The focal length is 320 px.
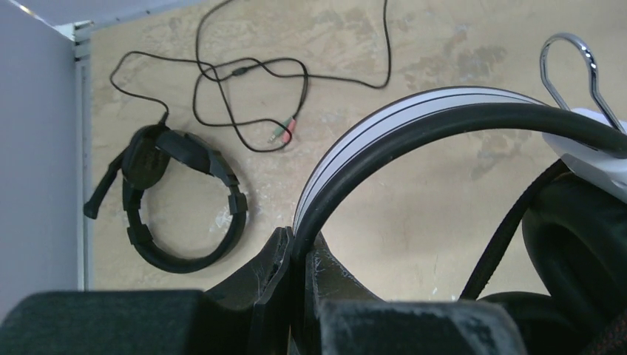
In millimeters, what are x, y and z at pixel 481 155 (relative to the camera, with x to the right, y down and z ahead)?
(198, -30, 383)

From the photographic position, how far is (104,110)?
0.490 meters

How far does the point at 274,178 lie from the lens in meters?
0.424

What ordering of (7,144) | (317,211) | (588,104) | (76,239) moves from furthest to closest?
(76,239) → (7,144) → (588,104) → (317,211)

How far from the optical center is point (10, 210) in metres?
0.419

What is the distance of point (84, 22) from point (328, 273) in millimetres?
667

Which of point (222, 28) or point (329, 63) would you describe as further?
point (222, 28)

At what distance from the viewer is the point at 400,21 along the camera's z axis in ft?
1.396

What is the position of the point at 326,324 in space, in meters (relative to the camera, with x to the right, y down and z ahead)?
(0.001, 0.014, 0.032)

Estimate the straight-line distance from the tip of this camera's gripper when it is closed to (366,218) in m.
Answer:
0.258

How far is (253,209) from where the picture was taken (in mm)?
423

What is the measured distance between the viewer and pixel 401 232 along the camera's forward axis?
386 millimetres

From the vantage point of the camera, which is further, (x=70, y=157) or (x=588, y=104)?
(x=70, y=157)

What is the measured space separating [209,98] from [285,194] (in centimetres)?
18.3

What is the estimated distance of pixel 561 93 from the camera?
1.238 ft

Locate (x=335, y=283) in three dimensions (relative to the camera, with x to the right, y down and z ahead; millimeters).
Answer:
(4, 26, 81)

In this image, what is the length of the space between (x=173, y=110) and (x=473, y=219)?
0.435 meters

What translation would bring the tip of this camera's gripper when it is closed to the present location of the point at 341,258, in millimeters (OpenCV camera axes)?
(36, 72, 246)

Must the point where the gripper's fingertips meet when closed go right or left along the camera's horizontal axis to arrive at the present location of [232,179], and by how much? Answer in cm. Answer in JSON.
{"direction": "left", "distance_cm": 10.0}

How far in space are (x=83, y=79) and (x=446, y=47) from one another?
1.865 feet

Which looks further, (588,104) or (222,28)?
(222,28)

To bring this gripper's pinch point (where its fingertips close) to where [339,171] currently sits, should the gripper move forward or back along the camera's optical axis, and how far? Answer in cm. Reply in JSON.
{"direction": "back", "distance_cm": 4.6}

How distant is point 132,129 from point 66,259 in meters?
0.223

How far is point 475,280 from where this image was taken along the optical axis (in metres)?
0.167

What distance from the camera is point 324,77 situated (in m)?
0.430

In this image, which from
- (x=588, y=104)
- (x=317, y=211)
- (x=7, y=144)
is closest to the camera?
(x=317, y=211)

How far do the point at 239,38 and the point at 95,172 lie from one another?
29.6 centimetres
